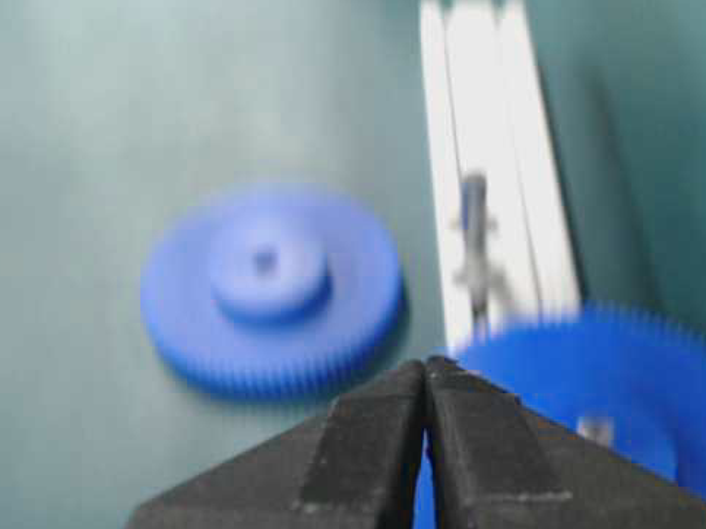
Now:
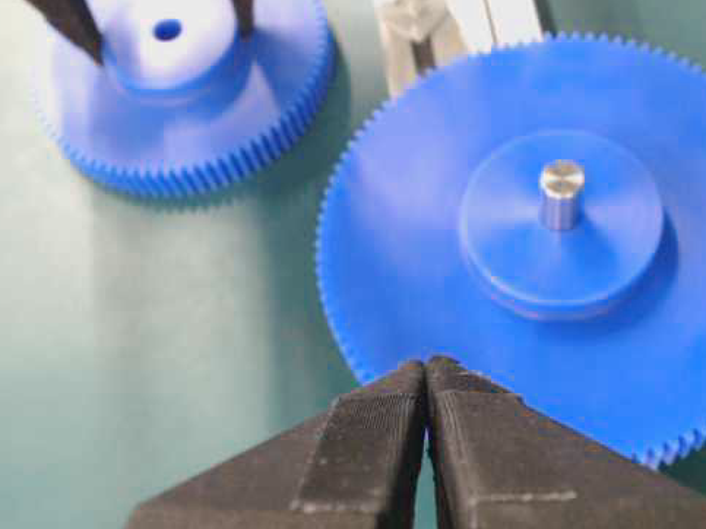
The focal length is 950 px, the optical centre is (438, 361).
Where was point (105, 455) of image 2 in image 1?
out of view
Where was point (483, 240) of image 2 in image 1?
hidden
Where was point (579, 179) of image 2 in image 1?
[610, 435]
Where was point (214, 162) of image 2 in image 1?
[288, 371]
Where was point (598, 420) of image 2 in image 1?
out of view
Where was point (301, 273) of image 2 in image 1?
hidden
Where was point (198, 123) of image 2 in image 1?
[278, 336]
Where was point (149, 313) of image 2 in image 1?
hidden
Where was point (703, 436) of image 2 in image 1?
out of view
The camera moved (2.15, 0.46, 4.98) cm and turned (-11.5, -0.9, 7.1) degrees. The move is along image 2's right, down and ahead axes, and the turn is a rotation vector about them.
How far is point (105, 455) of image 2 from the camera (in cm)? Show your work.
In image 1: out of view, so can't triangulate
Depth ≈ 33.2 cm
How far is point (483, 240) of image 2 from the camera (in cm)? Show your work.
In image 1: hidden, so can't triangulate
Depth ≈ 27.9 cm
